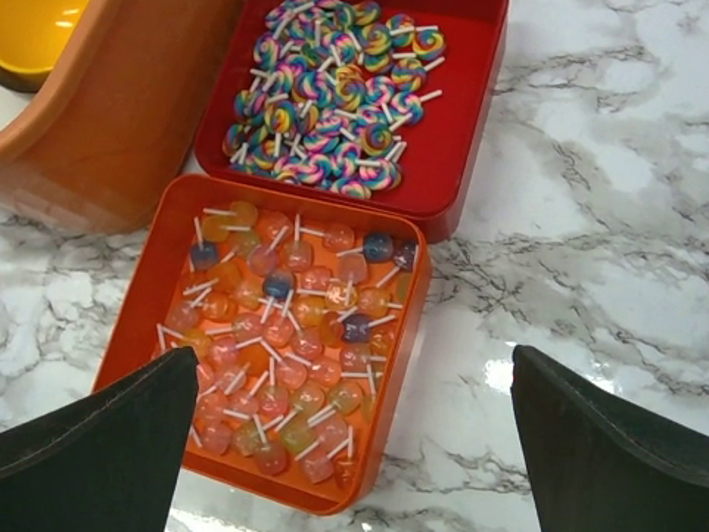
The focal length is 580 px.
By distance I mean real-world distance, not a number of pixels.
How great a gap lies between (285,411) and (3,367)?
0.24 m

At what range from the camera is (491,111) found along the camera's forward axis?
0.43 meters

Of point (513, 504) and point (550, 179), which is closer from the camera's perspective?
point (513, 504)

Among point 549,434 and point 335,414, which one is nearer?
point 549,434

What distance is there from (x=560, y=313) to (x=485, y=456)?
4.19 inches

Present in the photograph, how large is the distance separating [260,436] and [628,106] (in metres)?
0.35

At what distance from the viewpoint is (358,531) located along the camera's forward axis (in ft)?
1.21

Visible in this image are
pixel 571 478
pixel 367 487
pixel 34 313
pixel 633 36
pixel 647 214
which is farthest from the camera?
pixel 34 313

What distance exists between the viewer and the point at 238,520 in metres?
0.39

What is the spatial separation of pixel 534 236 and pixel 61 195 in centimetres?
30.7

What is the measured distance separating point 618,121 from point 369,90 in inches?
7.19

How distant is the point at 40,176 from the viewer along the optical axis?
0.33 metres

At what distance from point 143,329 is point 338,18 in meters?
0.28

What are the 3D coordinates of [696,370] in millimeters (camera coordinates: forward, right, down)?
(353, 216, 66)

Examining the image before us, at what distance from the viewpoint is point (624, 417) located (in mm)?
94

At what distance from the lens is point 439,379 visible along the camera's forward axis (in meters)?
0.39

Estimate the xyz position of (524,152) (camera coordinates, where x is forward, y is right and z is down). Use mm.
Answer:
(415, 122, -82)

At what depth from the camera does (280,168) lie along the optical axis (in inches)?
17.04

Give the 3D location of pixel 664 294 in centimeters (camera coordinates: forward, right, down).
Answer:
(37.0, 20.3, 1.8)

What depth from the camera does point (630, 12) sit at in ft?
1.40

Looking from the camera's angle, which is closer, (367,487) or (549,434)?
(549,434)

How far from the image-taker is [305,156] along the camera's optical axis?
43.2cm

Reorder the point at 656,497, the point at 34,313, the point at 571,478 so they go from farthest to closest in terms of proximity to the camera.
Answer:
1. the point at 34,313
2. the point at 571,478
3. the point at 656,497
